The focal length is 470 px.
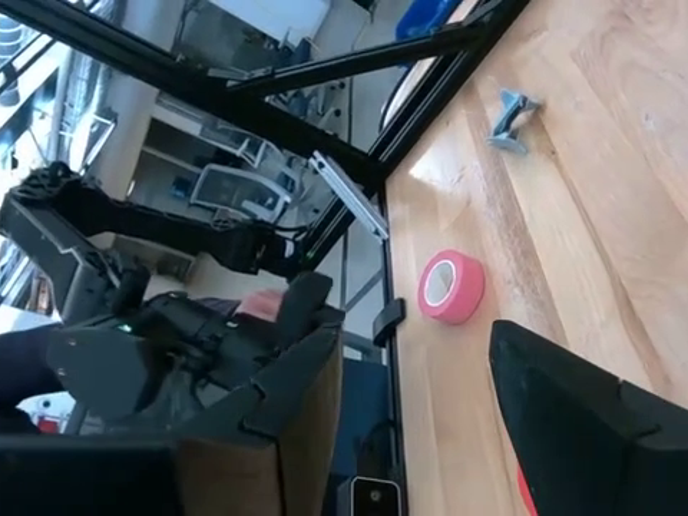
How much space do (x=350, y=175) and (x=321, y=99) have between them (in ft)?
11.306

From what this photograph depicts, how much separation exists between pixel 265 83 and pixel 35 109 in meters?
4.186

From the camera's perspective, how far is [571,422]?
0.227 feet

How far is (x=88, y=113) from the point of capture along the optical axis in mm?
4003

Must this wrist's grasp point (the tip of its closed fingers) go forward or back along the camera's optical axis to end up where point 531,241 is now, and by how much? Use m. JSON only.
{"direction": "forward", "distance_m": 0.244}

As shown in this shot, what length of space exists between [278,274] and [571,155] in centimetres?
54.9

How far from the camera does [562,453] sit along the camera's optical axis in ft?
0.236

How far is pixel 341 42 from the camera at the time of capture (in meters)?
4.229

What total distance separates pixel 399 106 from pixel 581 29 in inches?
11.59

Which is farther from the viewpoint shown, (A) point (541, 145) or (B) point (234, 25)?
(B) point (234, 25)

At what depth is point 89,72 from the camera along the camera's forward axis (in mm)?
3912

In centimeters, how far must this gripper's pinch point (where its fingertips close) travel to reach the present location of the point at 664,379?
19.5

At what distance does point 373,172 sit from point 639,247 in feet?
1.377

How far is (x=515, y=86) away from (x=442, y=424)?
32.5 cm

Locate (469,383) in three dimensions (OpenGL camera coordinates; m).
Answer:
(0.098, -0.098, -0.357)

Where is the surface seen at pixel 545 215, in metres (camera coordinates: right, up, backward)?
(0.154, 0.032, -0.347)

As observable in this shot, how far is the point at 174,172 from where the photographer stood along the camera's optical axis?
14.007 feet

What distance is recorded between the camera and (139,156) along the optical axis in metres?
4.258

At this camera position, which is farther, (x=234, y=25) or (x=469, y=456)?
(x=234, y=25)

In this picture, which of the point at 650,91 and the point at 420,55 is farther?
the point at 420,55

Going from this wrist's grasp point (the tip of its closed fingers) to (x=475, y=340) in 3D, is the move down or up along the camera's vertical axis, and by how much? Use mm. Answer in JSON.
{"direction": "down", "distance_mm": 47}

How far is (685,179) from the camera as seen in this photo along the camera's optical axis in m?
0.255

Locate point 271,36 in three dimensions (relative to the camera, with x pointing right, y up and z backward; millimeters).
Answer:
(-703, 2166, -4594)

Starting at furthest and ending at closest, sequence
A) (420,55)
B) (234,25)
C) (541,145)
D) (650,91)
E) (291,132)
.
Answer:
(234,25), (291,132), (420,55), (541,145), (650,91)

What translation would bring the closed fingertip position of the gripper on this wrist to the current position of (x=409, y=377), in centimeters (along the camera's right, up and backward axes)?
(4.5, -9.3, -32.7)

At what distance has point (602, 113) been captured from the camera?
1.084ft

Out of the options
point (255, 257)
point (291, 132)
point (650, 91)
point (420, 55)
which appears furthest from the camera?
point (255, 257)
